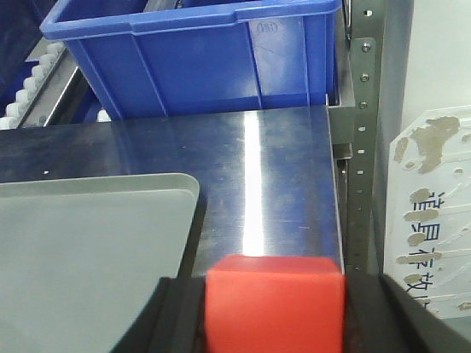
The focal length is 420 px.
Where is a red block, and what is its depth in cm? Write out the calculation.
Pixel: (274, 309)
Opposite edges: (205, 331), (342, 334)
Size in pixels = sqrt((342 - 205)^2 + (334 - 331)^2) = 137 px
Physical size: about 3.1 cm
Distance = focal length * physical size / size in pixels = 420 * 3.1 / 137 = 9.5 cm
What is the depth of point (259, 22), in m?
0.49
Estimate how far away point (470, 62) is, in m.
0.77
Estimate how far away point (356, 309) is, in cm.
9.7
